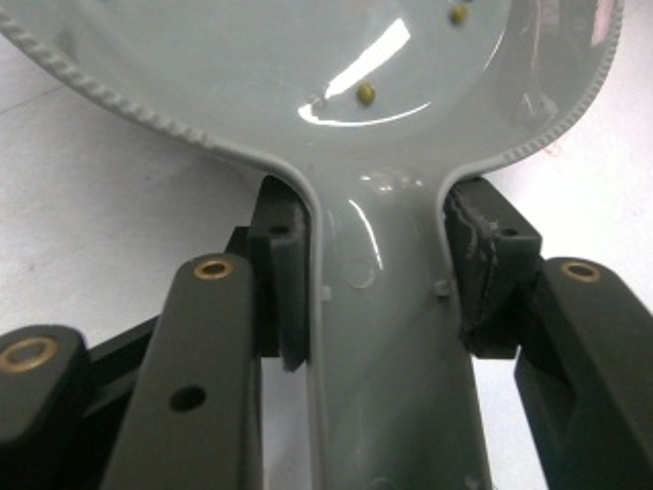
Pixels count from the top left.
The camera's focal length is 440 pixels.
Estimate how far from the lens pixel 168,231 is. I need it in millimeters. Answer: 134 millimeters
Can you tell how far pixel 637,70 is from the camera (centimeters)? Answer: 22.2 centimeters
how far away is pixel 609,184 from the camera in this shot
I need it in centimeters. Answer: 19.1 centimeters
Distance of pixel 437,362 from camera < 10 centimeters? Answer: Yes
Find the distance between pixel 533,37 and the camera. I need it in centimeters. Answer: 13.3 centimeters
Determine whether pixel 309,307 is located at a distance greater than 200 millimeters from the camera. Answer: No
